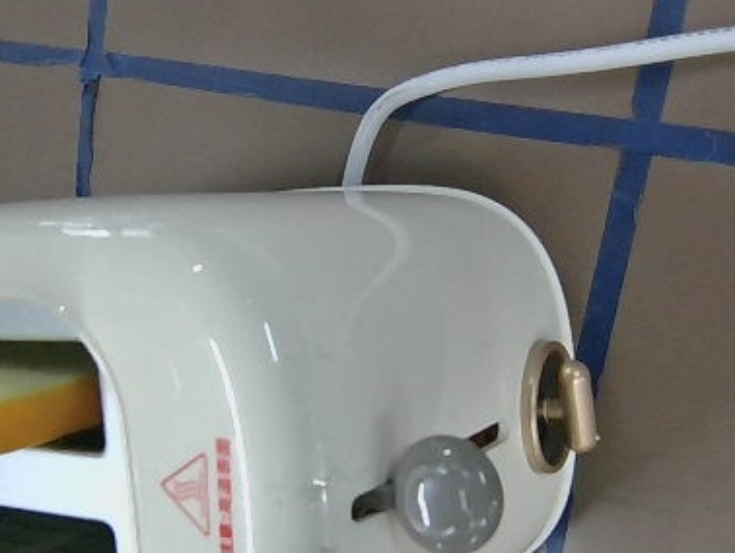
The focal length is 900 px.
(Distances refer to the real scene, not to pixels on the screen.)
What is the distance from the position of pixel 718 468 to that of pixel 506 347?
92 mm

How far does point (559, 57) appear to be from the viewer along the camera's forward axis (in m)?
0.296

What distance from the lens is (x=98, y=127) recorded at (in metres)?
0.406

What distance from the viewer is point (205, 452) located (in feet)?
0.582

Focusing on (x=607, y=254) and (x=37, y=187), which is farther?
(x=37, y=187)

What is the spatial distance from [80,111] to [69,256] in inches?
9.26

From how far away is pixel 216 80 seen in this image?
1.218 feet

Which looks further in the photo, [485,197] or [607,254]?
[485,197]

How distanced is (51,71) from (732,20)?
0.289 metres

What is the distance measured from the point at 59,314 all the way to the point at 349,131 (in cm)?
17.1

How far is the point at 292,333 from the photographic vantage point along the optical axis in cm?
17.7

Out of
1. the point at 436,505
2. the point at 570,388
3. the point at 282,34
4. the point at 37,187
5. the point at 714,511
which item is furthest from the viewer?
the point at 37,187

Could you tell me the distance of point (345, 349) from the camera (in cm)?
18.4

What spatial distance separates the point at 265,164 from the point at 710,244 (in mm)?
170

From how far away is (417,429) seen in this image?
0.197 m

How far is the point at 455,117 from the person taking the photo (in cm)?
32.0

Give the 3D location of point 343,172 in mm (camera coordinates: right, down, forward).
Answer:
(-9, -39, 344)

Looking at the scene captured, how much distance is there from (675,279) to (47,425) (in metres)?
0.192

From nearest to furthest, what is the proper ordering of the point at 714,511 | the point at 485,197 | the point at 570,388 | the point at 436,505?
the point at 436,505, the point at 570,388, the point at 714,511, the point at 485,197

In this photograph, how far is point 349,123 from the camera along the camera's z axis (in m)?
0.342

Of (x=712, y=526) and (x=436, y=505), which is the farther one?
(x=712, y=526)

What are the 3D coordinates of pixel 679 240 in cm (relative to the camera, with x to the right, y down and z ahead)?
(9.7, -1.1, 28.6)

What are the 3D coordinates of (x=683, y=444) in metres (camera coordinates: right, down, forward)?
(0.102, 0.054, 0.289)
